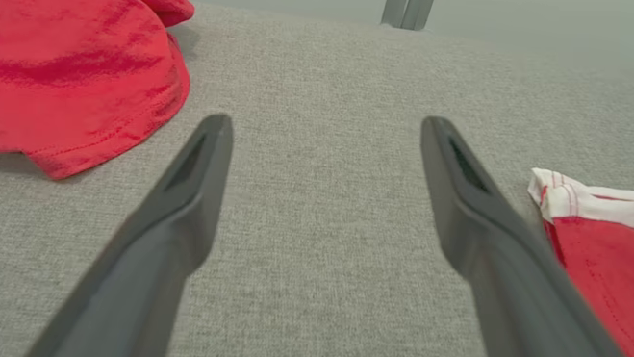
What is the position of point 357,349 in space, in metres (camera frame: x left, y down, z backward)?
(-0.016, 0.066, -0.197)

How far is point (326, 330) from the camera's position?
20.0cm

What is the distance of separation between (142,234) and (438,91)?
11.74 inches

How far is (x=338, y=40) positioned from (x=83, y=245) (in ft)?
0.850

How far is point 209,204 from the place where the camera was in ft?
0.291

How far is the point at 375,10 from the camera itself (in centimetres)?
72.2

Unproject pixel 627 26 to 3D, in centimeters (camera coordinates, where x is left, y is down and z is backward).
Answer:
(-52.0, -25.2, -75.5)

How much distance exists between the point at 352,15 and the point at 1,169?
59.9cm

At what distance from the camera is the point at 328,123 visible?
0.290 metres

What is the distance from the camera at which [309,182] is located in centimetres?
25.2

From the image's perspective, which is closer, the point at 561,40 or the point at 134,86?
the point at 134,86

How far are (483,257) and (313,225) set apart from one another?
158mm

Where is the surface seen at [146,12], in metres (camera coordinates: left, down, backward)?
(0.102, -0.099, -0.269)

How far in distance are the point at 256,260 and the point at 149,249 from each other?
0.143 metres

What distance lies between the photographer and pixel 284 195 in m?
0.243

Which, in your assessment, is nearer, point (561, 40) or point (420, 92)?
point (420, 92)

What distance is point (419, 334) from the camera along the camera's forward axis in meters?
0.205

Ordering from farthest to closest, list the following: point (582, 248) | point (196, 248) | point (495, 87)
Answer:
point (495, 87) > point (582, 248) > point (196, 248)

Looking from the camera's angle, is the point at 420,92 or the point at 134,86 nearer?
the point at 134,86

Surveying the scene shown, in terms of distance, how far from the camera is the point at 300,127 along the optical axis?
28.3 centimetres

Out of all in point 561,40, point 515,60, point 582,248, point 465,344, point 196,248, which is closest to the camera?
point 196,248

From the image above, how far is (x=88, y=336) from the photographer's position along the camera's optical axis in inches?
2.49

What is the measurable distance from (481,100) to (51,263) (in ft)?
0.941
